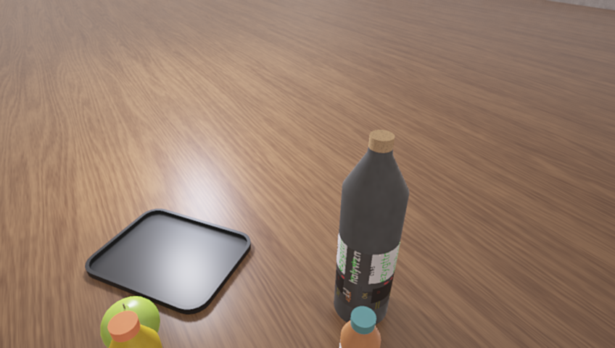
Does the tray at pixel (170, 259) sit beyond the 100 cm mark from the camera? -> No.
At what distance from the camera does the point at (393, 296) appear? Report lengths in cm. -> 64.4 cm.
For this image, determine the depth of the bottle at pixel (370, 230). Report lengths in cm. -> 48.8 cm.
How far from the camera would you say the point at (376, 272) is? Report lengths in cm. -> 53.0 cm.
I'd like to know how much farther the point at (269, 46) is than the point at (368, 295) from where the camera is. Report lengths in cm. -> 141.6 cm.
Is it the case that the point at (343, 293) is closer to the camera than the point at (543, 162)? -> Yes.
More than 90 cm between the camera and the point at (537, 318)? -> No.
